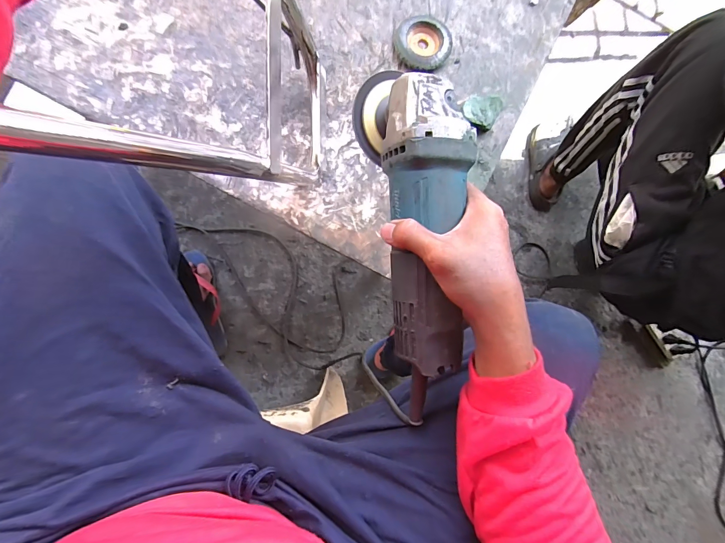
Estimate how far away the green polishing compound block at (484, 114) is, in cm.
49.9
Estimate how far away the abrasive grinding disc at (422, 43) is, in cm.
50.9
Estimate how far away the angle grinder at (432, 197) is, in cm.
29.2
